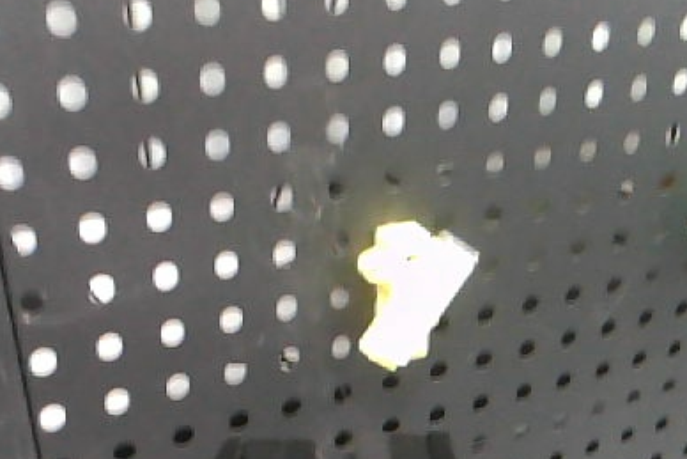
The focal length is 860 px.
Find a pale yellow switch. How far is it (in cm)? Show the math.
Position in the image: (418, 268)
Endpoints: (365, 355), (431, 234)
Apparent span = √((431 − 365)² + (355 − 234)²) = 138 px
Physical span ≈ 3.7 cm
Distance = focal length × physical span / apparent span = 860 × 3.7 / 138 = 23.1 cm
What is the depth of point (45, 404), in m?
0.213
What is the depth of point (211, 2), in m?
0.196
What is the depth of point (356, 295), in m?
0.238
